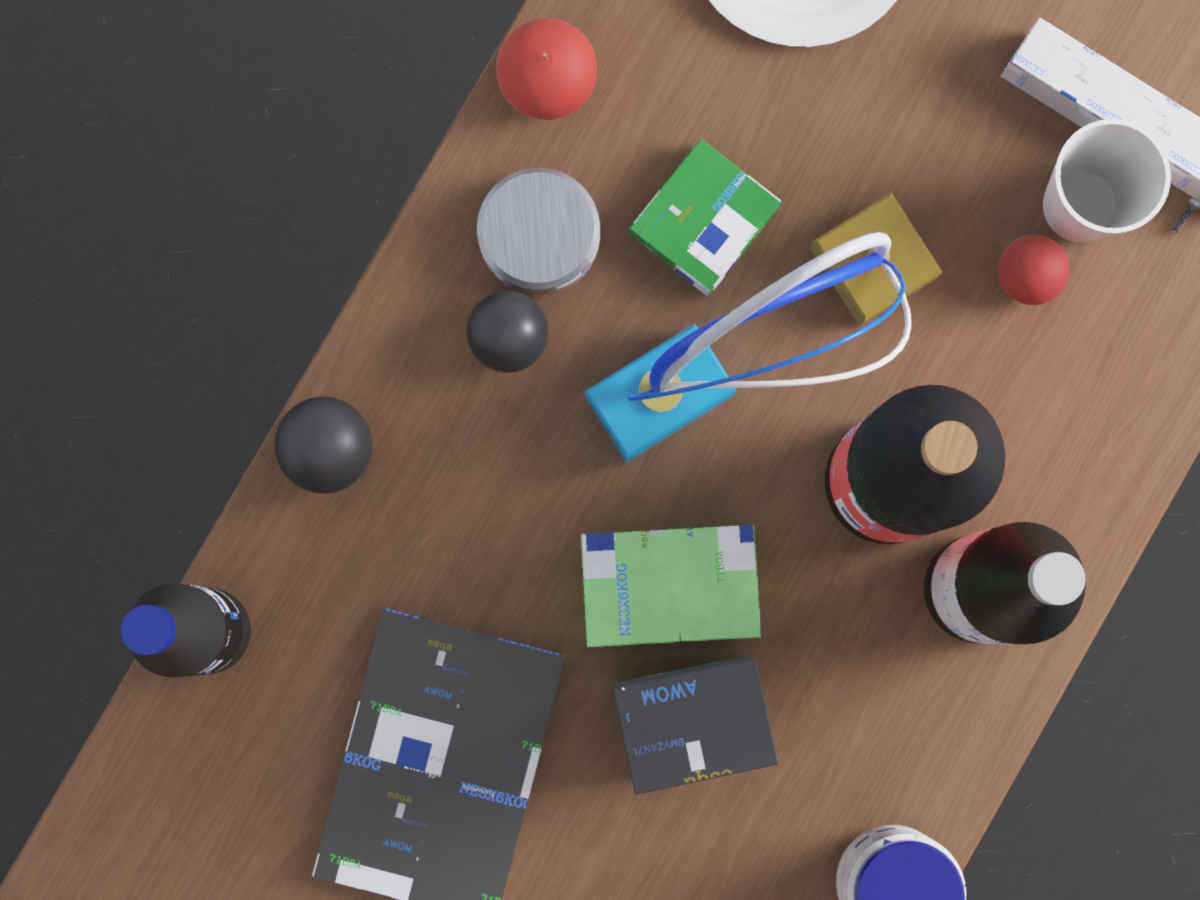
Please report the distance between the lens and the ball @ <323, 445>.
1: 3.5 m
2: 1.6 m
Answer:
2
Work out how far the box @ <704, 217> is from the camera's viewpoint.
1: 0.4 m
2: 1.7 m
3: 0.8 m
Answer:
2
0.61 m — is the bottle @ <186, 630> closer than that to the camera?
1: Yes
2: No
Answer:
2
From the camera's point of view, which is nearer: the point at <96, 114> or the point at <1027, 266>?
1: the point at <1027, 266>
2: the point at <96, 114>
Answer:
1
Which is nearer in depth, the point at <255, 227> or the point at <1055, 202>?
1: the point at <1055, 202>
2: the point at <255, 227>
Answer:
1
Give the depth of the can @ <538, 231> relative to the camera.
1: 0.8 m
2: 1.7 m
3: 8.1 m
4: 3.7 m
Answer:
2
Estimate how far the ball @ <323, 445> lies from the bottle @ <186, 630> in the physical scene.
1: 0.2 m
2: 0.1 m
3: 0.4 m
4: 0.7 m
Answer:
1
From this vantage point, how far off is the point at <612, 574>?
1: 1.6 m
2: 0.9 m
Answer:
1
